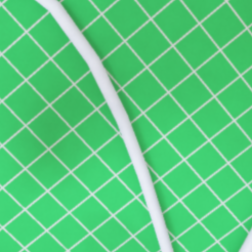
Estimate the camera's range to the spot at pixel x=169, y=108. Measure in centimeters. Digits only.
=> 12.9
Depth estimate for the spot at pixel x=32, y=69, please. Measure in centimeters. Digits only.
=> 13.0
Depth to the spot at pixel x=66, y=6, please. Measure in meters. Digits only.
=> 0.122
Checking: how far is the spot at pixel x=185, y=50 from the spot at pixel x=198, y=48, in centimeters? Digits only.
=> 0.4
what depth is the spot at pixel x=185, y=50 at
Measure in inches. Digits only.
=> 4.8
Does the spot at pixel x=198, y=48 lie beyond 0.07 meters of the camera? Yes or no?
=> Yes
